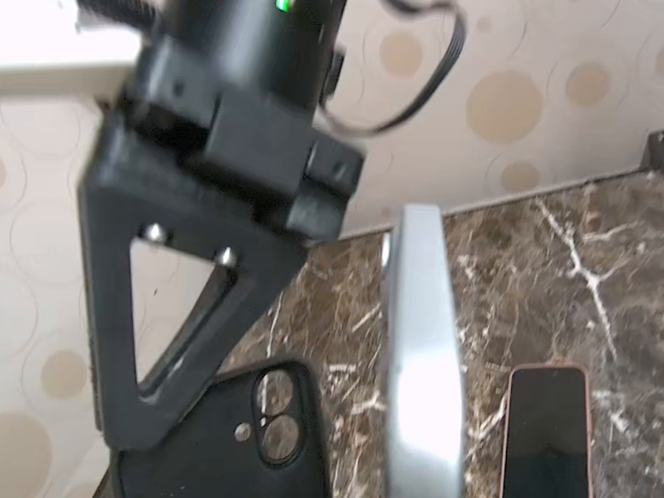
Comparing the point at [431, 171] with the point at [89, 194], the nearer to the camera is the point at [89, 194].
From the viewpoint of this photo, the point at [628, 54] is 0.577 m away.
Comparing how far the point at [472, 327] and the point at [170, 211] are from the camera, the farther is the point at [472, 327].
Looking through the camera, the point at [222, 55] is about 0.155 m away.
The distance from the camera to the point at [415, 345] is 0.060 m.
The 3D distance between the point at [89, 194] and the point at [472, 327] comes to 0.469 m.
